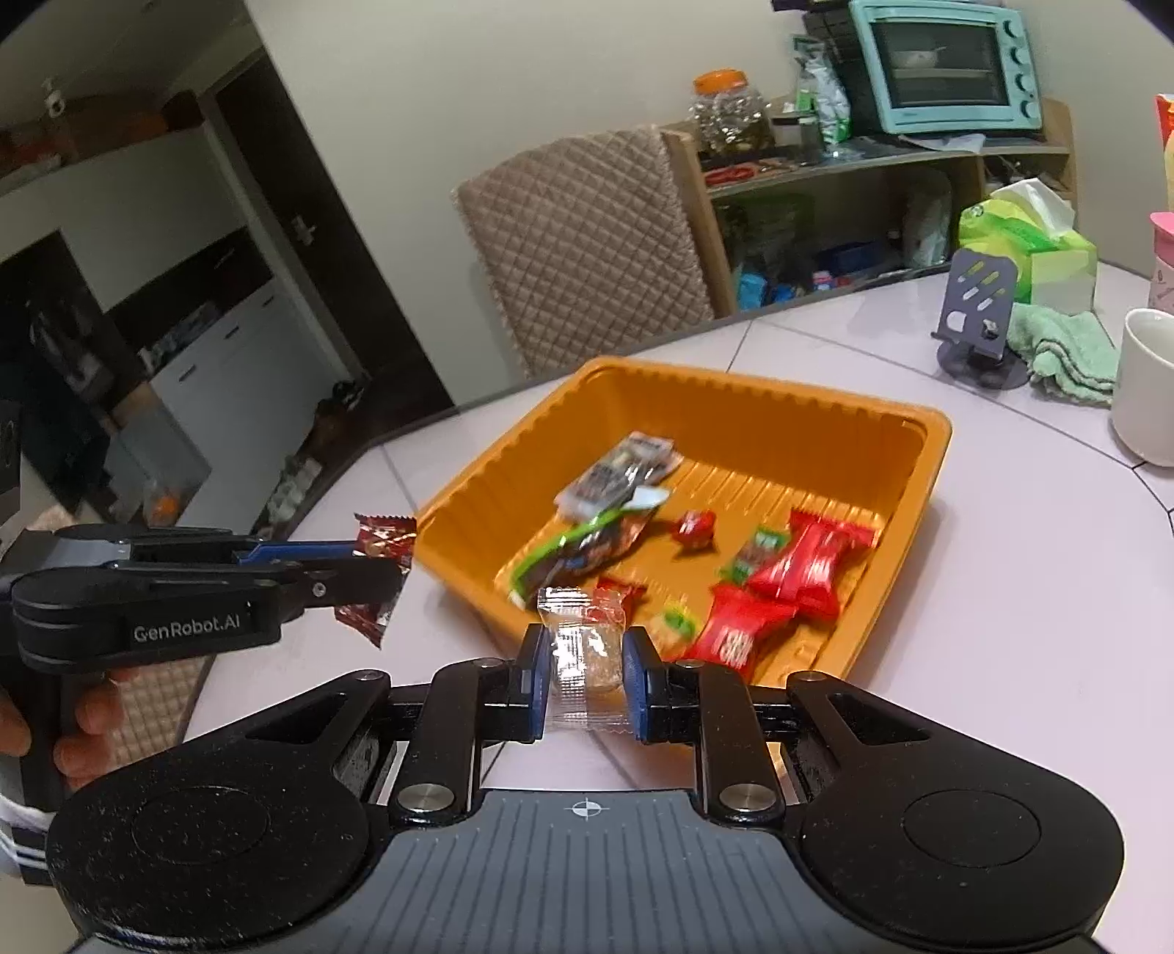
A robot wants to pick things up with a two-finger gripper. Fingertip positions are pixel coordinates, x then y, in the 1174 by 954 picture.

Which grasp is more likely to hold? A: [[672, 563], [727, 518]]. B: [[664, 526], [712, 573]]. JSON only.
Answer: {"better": "A", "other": "blocked"}

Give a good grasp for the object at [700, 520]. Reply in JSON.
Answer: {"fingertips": [[674, 567], [723, 512]]}

